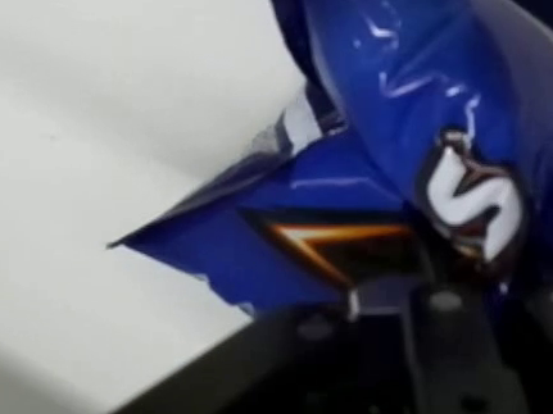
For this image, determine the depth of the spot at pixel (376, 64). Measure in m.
0.148 metres
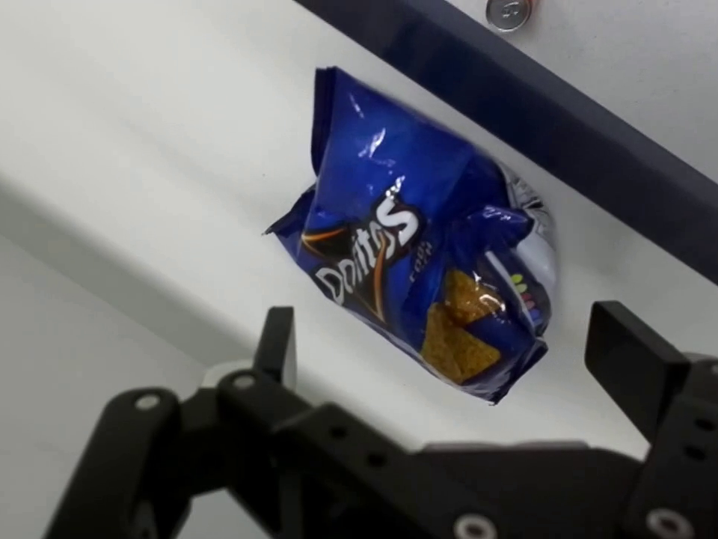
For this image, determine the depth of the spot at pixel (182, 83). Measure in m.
0.260 metres
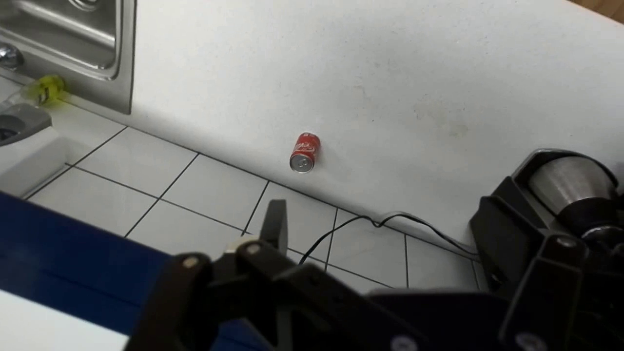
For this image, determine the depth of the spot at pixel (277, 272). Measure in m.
0.099 metres
